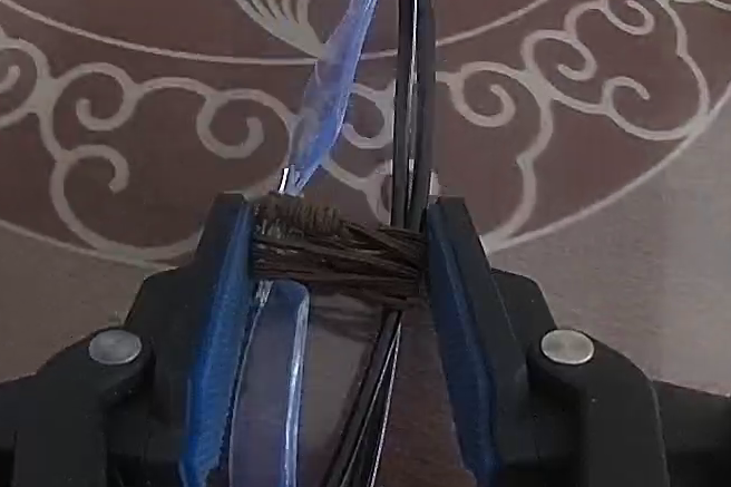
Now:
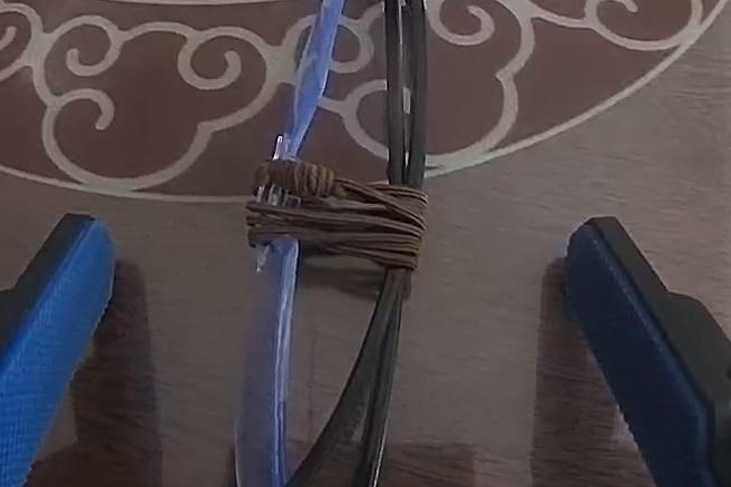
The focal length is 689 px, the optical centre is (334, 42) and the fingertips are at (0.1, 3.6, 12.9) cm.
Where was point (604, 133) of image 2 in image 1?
[614, 224]
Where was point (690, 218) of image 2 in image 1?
[688, 309]
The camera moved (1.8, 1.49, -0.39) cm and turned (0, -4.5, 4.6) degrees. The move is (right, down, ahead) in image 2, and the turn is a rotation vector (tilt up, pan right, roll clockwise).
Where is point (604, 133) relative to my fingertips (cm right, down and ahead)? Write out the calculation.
Same point in image 1: (614, 224)
Lens distortion: too large to triangulate
Depth by eye ≈ 13.6 cm
Right of the camera ≈ 5.7 cm
Down from the camera ≈ 1.9 cm
From the fingertips = (right, down, depth) - fingertips = (5.7, 1.9, 13.6) - (0.1, 3.6, 12.9) = (5.6, -1.7, 0.7) cm
If I closed now, would that point be between the fingertips? no
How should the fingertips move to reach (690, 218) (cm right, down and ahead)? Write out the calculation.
Same point in image 1: (688, 309)
Lens distortion: too large to triangulate
Depth by eye ≈ 12.3 cm
Right of the camera ≈ 7.2 cm
Down from the camera ≈ 3.6 cm
From the fingertips = (right, down, depth) - fingertips = (7.2, 3.6, 12.3) - (0.1, 3.6, 12.9) = (7.1, 0.0, -0.6) cm
If I closed now, would that point be between the fingertips? no
